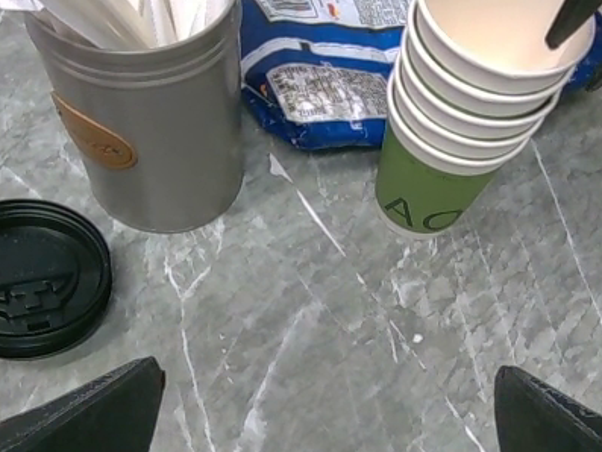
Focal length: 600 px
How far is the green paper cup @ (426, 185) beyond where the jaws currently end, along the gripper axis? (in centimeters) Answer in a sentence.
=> Moving straight along its axis, the tool tip reaches the level of the green paper cup @ (426, 185) after 21 centimeters.
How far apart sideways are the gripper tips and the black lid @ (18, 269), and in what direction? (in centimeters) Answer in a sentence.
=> The lateral move that lines the hand up with the black lid @ (18, 269) is 19 centimeters left.
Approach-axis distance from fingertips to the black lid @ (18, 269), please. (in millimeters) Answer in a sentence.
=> The approach-axis offset between the TCP and the black lid @ (18, 269) is 151 millimeters.
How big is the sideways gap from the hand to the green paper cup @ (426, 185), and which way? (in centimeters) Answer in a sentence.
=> The arm's lateral step to align the jaws with the green paper cup @ (426, 185) is 5 centimeters right.
